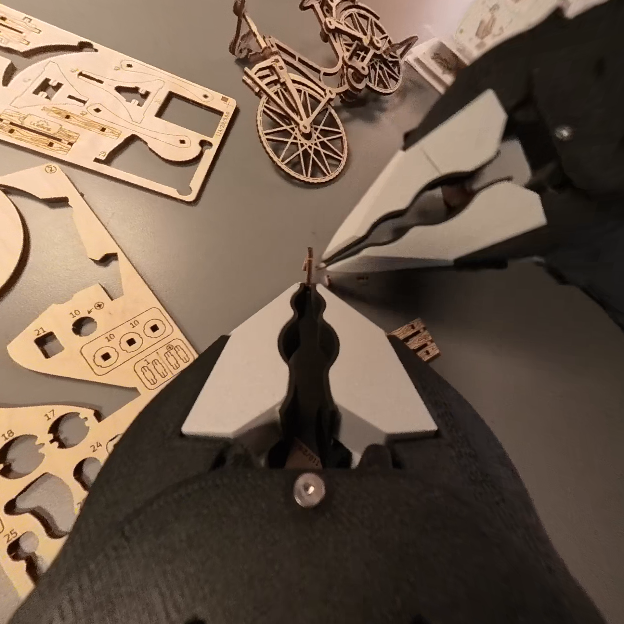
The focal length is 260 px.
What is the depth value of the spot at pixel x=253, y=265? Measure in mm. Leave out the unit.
153
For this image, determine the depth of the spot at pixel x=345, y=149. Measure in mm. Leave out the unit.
191
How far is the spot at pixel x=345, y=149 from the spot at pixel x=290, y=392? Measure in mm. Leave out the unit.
186
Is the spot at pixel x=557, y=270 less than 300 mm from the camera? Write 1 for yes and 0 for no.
1
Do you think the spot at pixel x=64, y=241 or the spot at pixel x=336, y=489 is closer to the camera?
spot at pixel x=336, y=489
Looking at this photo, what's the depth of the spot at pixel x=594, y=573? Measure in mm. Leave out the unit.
152
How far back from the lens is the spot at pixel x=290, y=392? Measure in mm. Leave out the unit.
74
